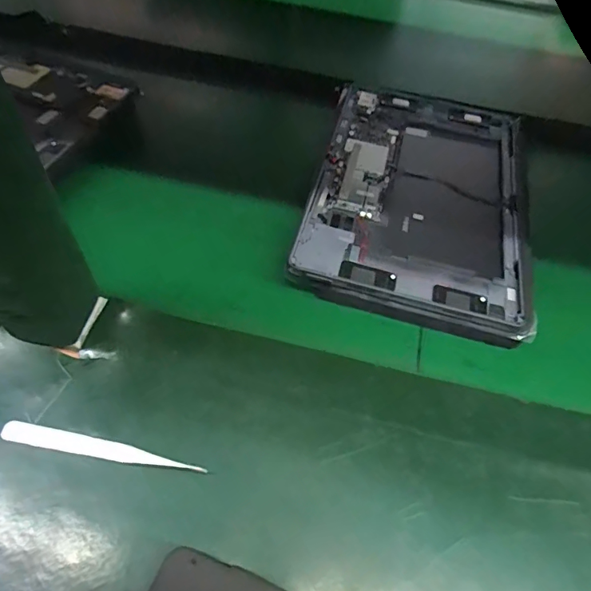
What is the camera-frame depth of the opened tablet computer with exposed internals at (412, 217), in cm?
37.5
